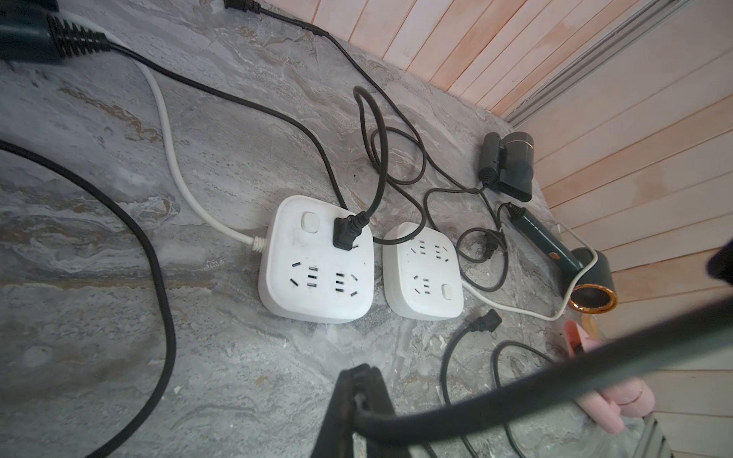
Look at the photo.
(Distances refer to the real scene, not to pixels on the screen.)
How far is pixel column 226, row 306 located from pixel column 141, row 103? 17.0cm
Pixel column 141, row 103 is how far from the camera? 20.9cm
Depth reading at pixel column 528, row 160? 48.8cm
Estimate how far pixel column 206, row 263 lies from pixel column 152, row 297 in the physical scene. 3.7cm
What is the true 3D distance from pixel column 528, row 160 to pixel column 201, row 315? 56.1cm
